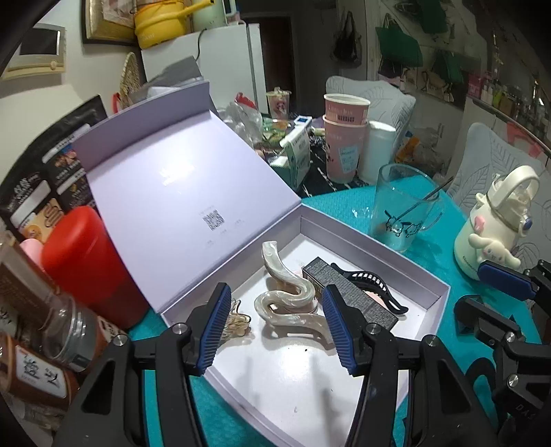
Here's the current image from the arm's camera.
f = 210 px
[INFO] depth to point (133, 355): 2.4 in.
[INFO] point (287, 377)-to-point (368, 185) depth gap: 8.0 in.
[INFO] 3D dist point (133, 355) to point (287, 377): 6.6 in.
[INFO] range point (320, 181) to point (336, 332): 15.1 in.
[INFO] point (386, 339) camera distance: 2.6 in.
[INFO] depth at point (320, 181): 17.0 in.
